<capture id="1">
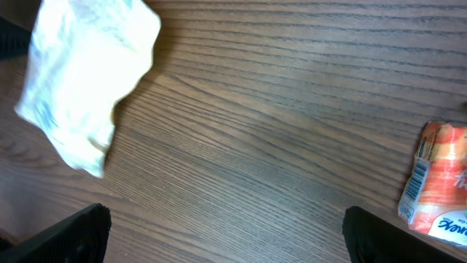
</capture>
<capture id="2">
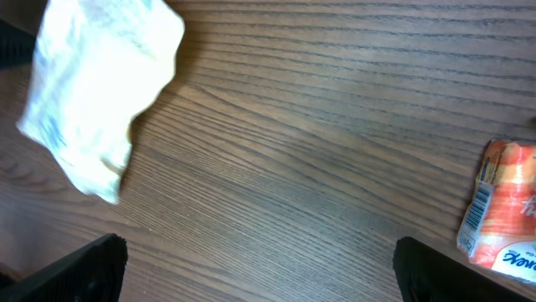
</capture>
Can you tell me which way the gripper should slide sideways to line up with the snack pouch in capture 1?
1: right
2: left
1
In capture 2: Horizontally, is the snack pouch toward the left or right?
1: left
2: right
2
